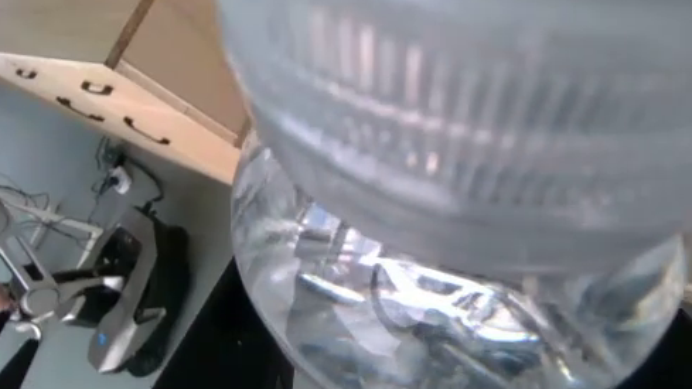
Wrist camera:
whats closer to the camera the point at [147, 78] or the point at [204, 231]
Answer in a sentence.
The point at [147, 78] is in front.
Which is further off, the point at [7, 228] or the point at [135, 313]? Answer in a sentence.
The point at [135, 313] lies farther out.
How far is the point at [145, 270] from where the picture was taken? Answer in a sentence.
I'd say 1.74 m.
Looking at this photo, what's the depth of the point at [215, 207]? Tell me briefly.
Around 1.94 m.
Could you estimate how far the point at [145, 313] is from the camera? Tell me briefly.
Maybe 1.74 m.
